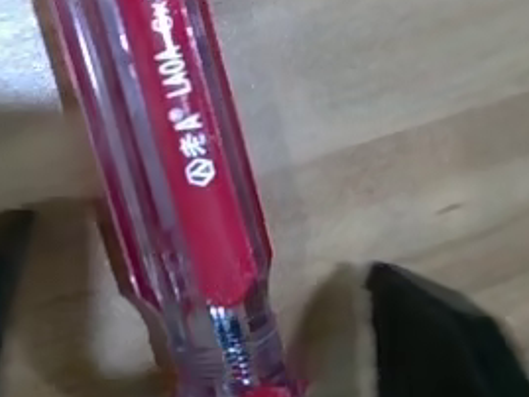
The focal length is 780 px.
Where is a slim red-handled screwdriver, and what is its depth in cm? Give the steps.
Location: (160, 144)
Endpoints: (111, 222), (255, 183)
Size in pixels = √((255 − 111)² + (222 − 183)²) = 149 px
True size ≈ 2.2 cm
Depth = focal length × true size ÷ size in pixels = 780 × 2.2 ÷ 149 = 11.5 cm
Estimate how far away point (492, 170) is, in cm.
14.0
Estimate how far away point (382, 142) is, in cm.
13.5
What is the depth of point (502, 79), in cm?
14.0
